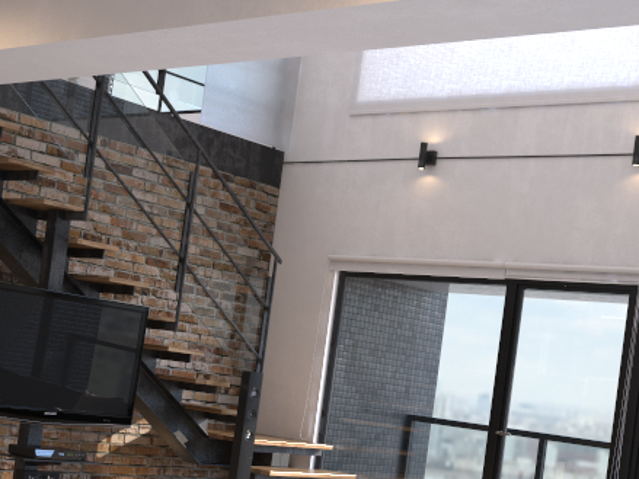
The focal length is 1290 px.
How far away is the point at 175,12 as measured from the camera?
4.16m

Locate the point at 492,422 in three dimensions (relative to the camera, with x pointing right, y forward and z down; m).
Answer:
(1.16, 8.56, 1.23)

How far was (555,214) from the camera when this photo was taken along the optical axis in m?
8.47

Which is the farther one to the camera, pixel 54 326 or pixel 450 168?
pixel 450 168

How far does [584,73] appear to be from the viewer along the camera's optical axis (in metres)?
8.50

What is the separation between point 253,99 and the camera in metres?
9.96

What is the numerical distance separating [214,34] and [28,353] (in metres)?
3.81

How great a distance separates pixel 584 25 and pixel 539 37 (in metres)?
5.41

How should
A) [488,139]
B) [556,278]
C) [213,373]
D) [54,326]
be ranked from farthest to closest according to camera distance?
[213,373] > [488,139] > [556,278] > [54,326]

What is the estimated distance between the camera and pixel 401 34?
3845 millimetres

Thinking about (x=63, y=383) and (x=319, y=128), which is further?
(x=319, y=128)

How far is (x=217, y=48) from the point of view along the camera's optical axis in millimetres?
4335

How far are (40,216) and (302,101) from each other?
2904mm

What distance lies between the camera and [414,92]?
9.47m

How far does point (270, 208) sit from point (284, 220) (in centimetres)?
15

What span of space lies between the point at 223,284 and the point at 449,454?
6.37ft

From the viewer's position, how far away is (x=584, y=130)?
8429 millimetres

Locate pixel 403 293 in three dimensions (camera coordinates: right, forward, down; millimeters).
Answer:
(610, 9308, 389)

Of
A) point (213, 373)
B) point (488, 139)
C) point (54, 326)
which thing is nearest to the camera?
point (54, 326)

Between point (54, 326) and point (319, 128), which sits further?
point (319, 128)

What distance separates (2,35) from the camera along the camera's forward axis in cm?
481

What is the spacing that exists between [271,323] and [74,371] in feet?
8.51

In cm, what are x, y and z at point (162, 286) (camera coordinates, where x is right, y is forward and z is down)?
(-113, 942, 34)
